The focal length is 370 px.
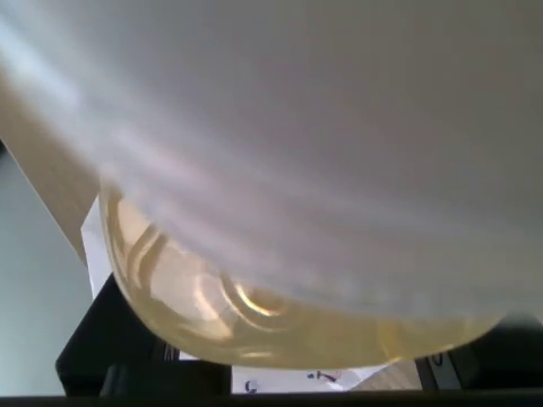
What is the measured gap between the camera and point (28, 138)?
1.373ft

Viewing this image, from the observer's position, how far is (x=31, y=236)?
1364 millimetres

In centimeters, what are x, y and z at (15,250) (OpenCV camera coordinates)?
(-98.4, 18.0, 135.6)

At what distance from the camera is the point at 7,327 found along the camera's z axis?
1236 mm

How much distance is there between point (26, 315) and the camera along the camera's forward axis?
1.237 m

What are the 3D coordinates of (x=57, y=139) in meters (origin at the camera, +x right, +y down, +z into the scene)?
(-0.243, -0.073, 0.404)

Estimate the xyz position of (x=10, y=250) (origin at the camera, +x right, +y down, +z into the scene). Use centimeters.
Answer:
(-100.5, 18.1, 136.0)

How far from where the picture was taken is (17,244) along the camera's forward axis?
4.470 ft

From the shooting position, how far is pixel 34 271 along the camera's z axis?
4.263 ft

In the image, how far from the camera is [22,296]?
4.170 feet

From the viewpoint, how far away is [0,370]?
46.44 inches

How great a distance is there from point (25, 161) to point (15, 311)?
1.139m

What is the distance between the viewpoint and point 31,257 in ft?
4.355
